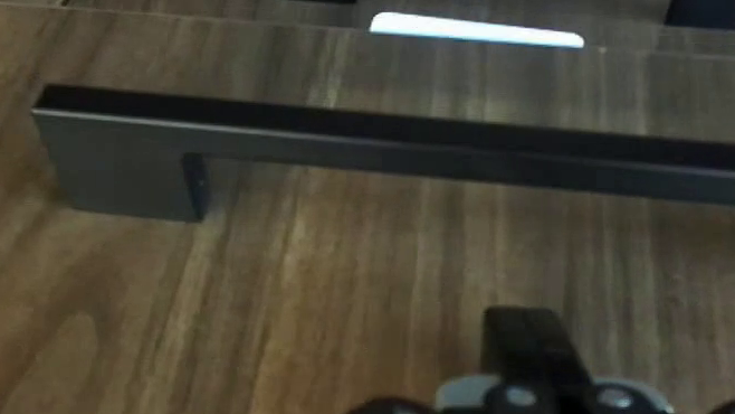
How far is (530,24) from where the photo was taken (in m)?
0.404

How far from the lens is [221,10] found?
0.419 m

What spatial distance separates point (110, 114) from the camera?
19.8cm

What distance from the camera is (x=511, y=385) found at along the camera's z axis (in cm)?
12.7
